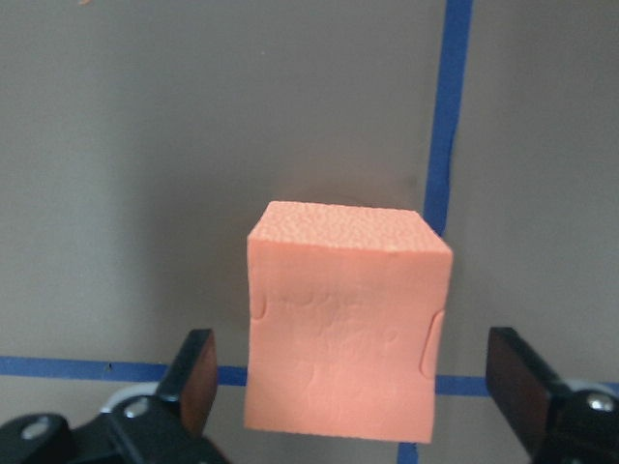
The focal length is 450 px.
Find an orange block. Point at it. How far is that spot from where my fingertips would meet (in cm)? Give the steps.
Where the fingertips would meet: at (349, 340), depth: about 15.9 cm
Orange block: at (349, 280), depth: about 12.9 cm
Forward = object depth - fingertip depth = 12.9 - 15.9 = -3.0 cm
Right of the fingertips: about -0.2 cm
Down from the fingertips: about -2.4 cm
Distance = sqrt(forward^2 + right^2 + down^2) = sqrt((-3.0)^2 + (-0.2)^2 + (-2.4)^2) = 3.8 cm
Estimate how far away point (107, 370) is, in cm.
20.4
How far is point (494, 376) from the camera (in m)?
0.14
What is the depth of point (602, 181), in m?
0.18
